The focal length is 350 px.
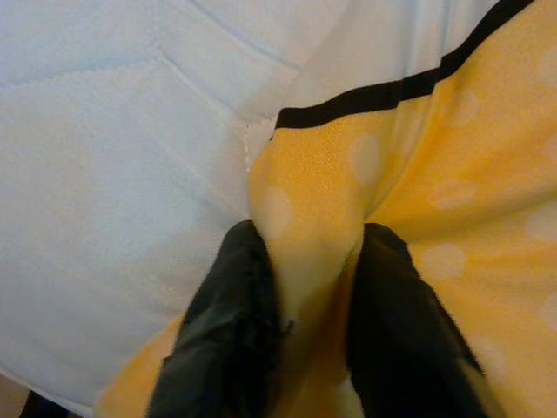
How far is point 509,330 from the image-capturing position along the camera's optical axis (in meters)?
0.089

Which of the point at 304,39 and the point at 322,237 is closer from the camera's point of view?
the point at 322,237

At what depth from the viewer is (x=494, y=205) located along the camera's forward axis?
92 millimetres

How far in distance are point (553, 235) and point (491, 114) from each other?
3.4cm

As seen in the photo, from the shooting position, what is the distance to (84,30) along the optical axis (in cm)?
8.9

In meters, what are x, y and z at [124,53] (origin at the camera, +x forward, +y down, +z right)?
(0.091, -0.040, -0.040)

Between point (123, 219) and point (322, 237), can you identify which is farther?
point (123, 219)

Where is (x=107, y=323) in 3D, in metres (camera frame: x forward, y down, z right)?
(0.095, 0.032, -0.046)

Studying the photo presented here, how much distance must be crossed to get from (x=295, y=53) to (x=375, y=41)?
2.1 cm

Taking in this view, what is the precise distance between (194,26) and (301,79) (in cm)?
3.2

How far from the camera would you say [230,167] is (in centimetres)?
9.4

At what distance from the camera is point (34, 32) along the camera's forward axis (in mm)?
87

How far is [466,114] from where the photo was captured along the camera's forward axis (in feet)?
0.299

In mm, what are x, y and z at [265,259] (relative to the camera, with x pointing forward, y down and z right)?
(72, 11, -3)

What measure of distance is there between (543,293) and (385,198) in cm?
4.6

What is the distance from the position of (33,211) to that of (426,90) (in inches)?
4.21

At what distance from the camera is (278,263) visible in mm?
72

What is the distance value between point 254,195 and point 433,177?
0.158ft

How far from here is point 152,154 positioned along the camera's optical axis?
0.303 ft

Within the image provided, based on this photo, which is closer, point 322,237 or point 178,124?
point 322,237

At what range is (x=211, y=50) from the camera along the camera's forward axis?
0.093 metres
